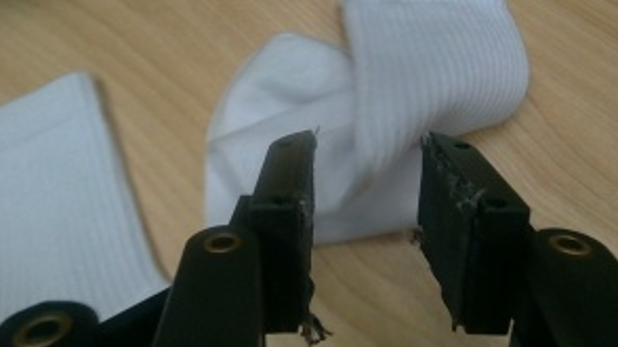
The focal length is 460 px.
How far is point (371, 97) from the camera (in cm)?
14.5
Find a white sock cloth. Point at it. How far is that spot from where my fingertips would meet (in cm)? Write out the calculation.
Where the fingertips would meet: at (358, 186), depth ~ 11.2 cm
White sock cloth: at (429, 74), depth ~ 15.5 cm
Ahead = object depth - fingertip depth = 15.5 - 11.2 = 4.3 cm
Right of the fingertips ~ 2.8 cm
Down from the fingertips ~ -3.5 cm
Total distance = sqrt(ahead**2 + right**2 + down**2) = sqrt(4.3**2 + 2.8**2 + (-3.5)**2) = 6.2 cm
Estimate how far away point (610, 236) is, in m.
0.155
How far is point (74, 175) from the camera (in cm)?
17.0
